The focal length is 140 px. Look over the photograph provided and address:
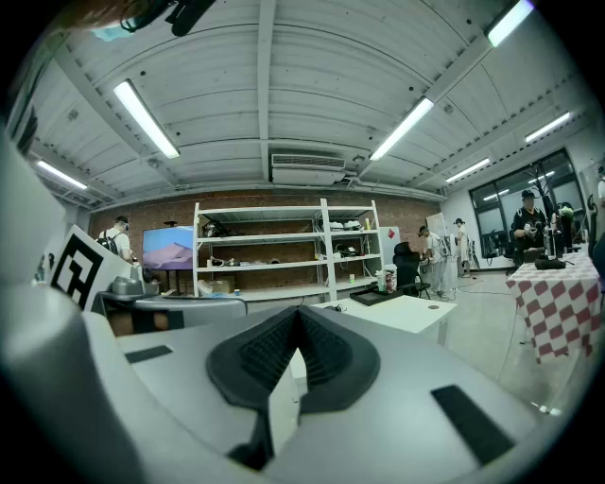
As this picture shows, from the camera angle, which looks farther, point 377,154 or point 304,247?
point 304,247

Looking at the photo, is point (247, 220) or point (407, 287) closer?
point (407, 287)

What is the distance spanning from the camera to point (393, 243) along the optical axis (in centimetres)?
239.9

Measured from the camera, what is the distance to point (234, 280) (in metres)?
2.386

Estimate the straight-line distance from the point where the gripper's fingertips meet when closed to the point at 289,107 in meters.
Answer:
2.134

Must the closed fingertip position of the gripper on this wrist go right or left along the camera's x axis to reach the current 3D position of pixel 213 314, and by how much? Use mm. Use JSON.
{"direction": "left", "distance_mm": 69}

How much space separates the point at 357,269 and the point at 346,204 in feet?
4.698

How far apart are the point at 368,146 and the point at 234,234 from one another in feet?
8.750

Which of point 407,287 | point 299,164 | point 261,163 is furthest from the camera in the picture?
point 261,163

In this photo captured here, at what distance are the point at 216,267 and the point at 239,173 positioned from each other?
1.963 meters

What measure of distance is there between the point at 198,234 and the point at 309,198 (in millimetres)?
2191

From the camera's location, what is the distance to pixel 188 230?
1.968 m

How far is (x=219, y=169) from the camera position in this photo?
2.434m

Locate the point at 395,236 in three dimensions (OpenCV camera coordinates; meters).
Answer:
(1.798, -0.032, 2.430)

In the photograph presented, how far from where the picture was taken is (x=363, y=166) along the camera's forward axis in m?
2.544

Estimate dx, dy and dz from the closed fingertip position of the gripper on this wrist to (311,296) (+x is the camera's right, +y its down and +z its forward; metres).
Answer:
(0.195, 1.007, 2.393)

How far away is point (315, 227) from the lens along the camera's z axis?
2.705 meters

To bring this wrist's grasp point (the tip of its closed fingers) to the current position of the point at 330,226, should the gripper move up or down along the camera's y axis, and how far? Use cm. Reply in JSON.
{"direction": "up", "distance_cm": 24.7}

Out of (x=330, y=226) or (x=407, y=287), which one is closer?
(x=407, y=287)

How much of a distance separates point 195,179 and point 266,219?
1.898 metres

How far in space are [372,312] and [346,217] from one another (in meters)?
2.458

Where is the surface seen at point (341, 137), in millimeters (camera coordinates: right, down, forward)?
(648, -1616, 1960)

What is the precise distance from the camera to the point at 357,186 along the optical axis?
2858 millimetres

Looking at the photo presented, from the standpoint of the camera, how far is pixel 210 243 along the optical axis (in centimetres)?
225.1

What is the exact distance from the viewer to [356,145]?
6.933ft

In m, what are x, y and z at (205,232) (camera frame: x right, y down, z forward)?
(-1.379, -0.093, 1.837)

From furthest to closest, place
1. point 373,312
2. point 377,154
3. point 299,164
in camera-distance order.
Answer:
point 299,164, point 377,154, point 373,312
